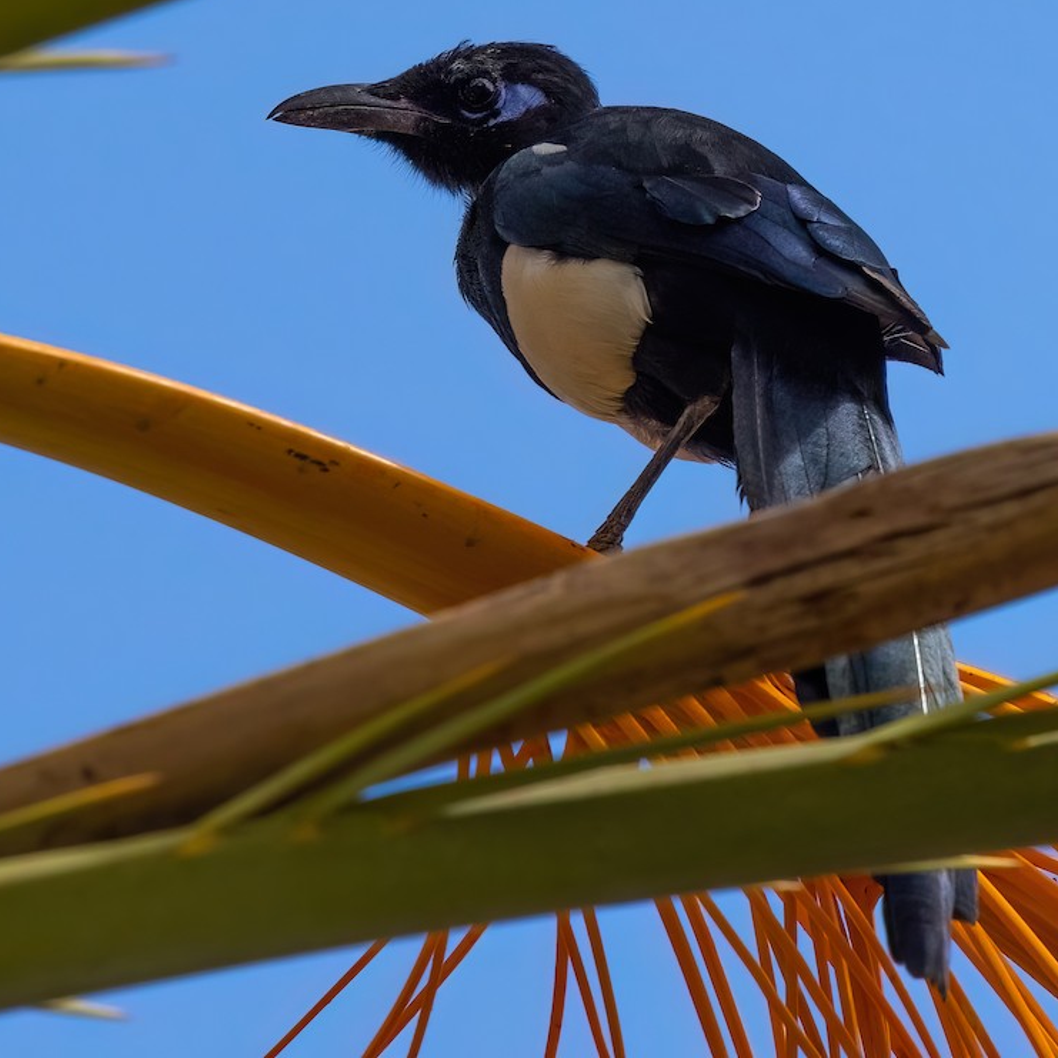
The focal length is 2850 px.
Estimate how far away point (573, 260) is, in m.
0.68
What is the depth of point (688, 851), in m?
0.35
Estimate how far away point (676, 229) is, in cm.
65.5
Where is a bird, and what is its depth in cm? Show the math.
Location: (680, 324)
Opposite edges: (467, 43), (974, 913)
Span in pixels = √((974 − 467)² + (913 − 43)²) = 1007 px
True span ≈ 23.5 cm
Distance = focal length × true span / span in pixels = 2850 × 23.5 / 1007 = 66.5 cm
